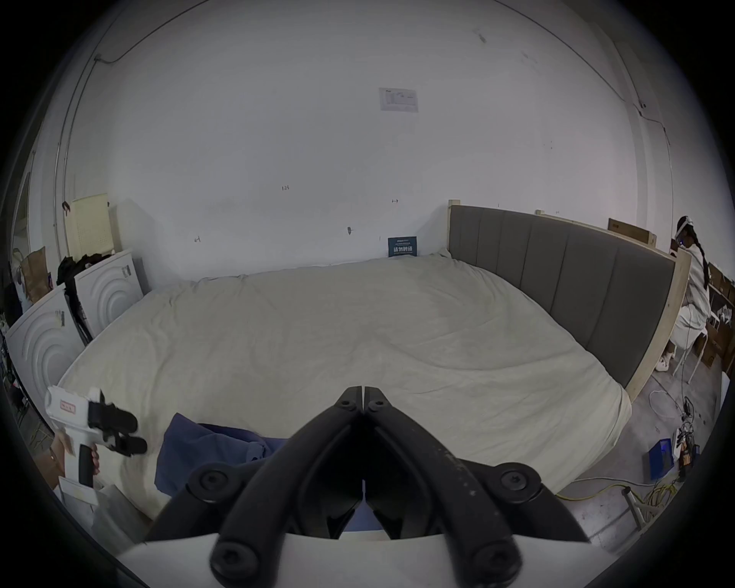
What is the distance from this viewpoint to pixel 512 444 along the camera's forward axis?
241mm

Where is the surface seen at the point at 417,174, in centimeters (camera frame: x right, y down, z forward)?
(28.4, -69.0, 110.7)

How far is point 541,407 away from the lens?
28.0 centimetres

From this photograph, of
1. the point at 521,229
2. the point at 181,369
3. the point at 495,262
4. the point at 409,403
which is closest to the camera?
the point at 409,403

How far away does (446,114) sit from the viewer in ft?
3.145

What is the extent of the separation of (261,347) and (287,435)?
0.278m

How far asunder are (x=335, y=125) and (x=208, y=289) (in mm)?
1105

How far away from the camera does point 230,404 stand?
34.4cm

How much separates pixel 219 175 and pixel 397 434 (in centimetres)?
144.1

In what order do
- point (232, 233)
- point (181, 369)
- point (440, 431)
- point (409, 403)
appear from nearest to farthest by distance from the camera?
point (440, 431) < point (409, 403) < point (181, 369) < point (232, 233)

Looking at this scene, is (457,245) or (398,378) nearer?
(398,378)

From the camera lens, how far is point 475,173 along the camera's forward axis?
3.702ft

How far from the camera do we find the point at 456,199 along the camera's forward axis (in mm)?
1187

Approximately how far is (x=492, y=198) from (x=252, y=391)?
159.0 cm

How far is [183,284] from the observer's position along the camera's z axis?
3.385ft

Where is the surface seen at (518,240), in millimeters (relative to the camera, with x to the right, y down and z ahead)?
(517, -185, 615)

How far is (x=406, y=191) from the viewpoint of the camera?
3.747 ft

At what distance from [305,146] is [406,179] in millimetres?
593

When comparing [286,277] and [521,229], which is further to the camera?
[286,277]

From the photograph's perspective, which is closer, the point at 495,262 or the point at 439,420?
the point at 439,420

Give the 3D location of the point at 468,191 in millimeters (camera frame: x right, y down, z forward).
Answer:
(634, -647, 1174)

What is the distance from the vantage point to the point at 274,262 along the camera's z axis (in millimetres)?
1205

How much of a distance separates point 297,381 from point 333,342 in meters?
0.145
